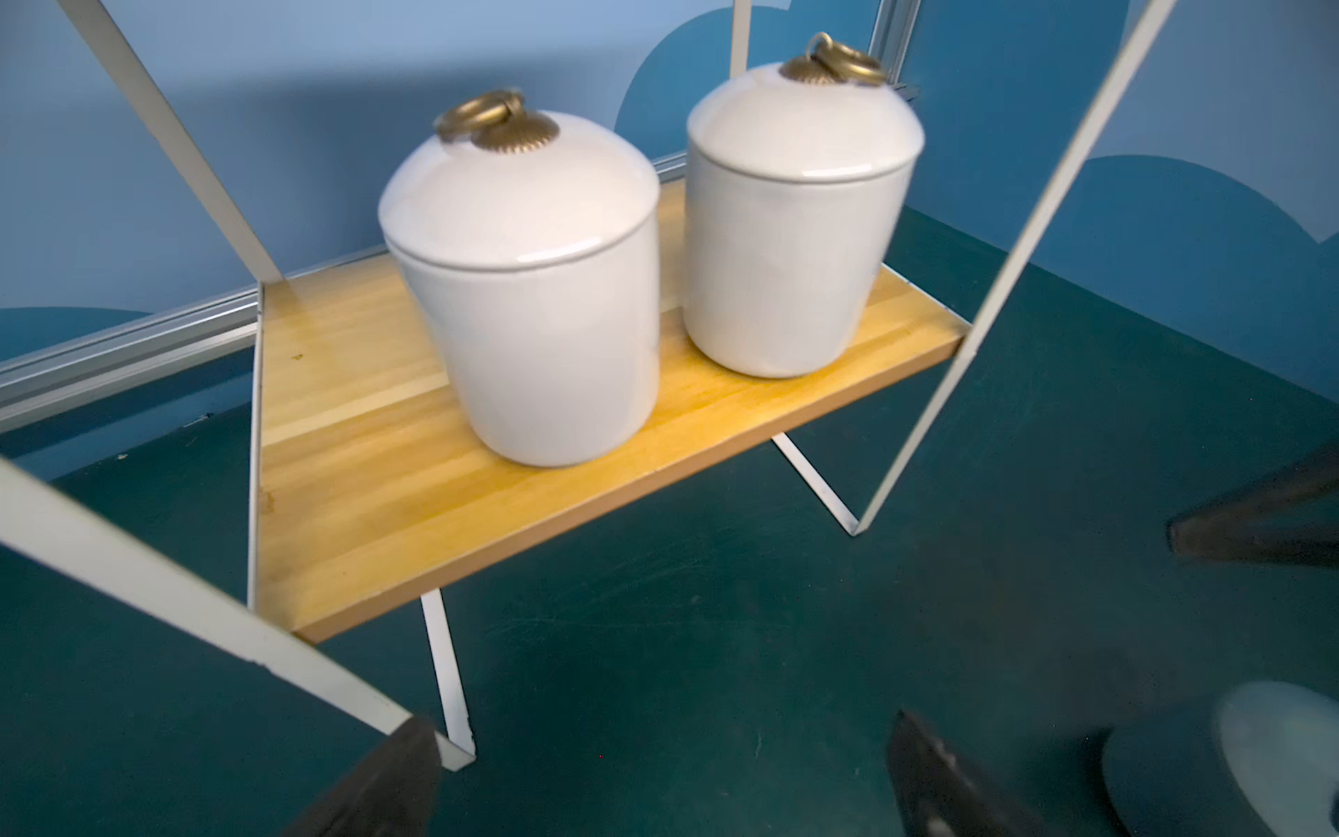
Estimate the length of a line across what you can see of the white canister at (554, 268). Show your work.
Physical span ≈ 6.5 cm
Edge pixels: (428, 326), (656, 222)
Span in pixels = √((656 - 428)² + (326 - 222)²) = 251 px
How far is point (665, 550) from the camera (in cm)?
31.1
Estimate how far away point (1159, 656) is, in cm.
27.2
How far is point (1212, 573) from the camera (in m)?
0.30
